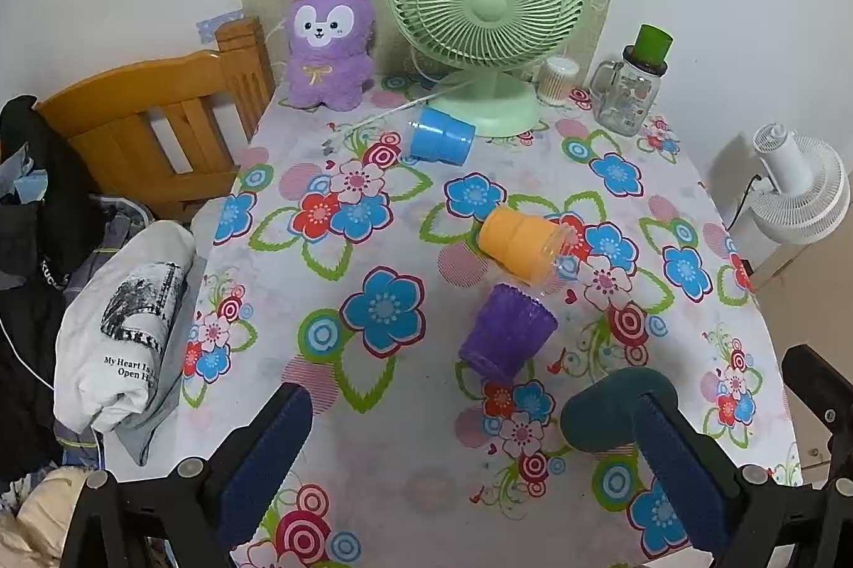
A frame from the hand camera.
Knock the purple cup at column 513, row 326 into the purple plush: which way does the purple plush go on camera, left or right?
=> Left.
Suppose a gust pushed the purple plush leftward in the camera's view. Would that bring it nearer to the orange cup at column 527, row 244 side to side?
=> No.
Suppose a haze effect is added that grows stronger toward the bottom of the picture; which of the blue cup at column 440, row 137 or the purple cup at column 513, row 326 looks hazier?
=> The purple cup.
